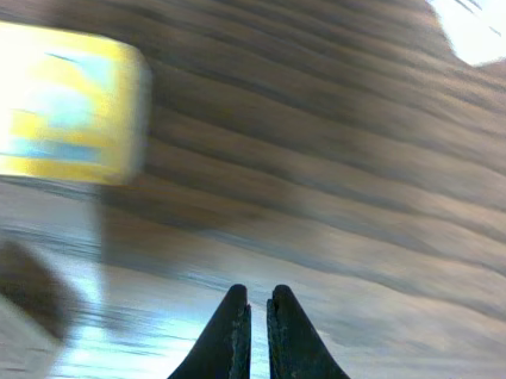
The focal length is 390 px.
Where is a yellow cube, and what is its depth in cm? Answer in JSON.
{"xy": [51, 92], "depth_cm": 7.8}
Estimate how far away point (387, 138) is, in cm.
12.5
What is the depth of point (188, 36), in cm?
11.2
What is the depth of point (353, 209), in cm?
12.5
